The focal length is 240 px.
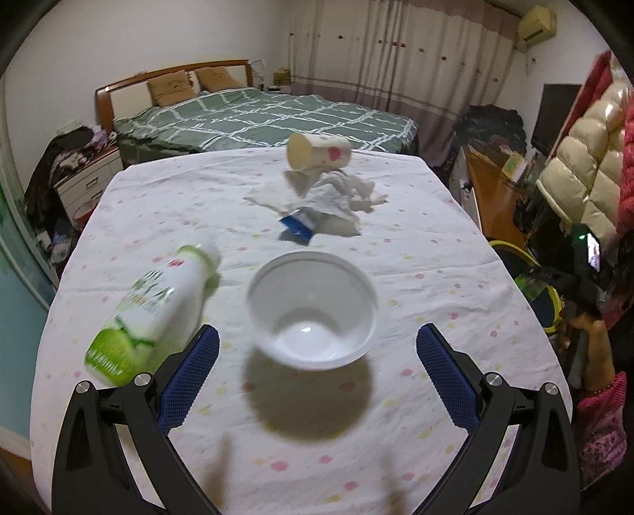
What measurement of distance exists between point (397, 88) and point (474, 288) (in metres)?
3.06

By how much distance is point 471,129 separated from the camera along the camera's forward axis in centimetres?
165.5

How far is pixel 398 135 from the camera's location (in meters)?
1.29

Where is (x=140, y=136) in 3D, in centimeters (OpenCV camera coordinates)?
(-116.1, -83.8, 116.3)

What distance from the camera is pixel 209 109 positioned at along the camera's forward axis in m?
1.62

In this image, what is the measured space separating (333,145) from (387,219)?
13.7 centimetres

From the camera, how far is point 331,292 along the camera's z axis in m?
0.20

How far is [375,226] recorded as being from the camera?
0.31m

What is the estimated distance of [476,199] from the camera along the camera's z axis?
0.89 meters

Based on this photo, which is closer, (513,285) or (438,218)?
(513,285)

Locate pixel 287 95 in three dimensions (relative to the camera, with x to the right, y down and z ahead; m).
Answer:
(-0.282, -1.748, 2.130)

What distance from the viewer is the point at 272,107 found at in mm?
1631

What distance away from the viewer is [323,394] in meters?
0.16

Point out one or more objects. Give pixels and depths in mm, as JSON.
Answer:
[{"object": "tipped paper cup", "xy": [317, 151], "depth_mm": 321}, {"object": "green-and-white bottle", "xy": [151, 309], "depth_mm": 133}, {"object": "white bowl", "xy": [311, 309], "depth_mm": 208}, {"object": "bed", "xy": [258, 115], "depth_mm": 1427}, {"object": "white dotted cloth", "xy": [159, 206], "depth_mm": 296}, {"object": "blue wrapper", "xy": [297, 228], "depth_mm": 272}]

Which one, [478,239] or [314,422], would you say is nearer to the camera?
[314,422]

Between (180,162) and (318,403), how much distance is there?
0.43 m

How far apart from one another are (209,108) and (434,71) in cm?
248.7

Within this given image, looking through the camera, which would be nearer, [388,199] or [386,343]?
[386,343]
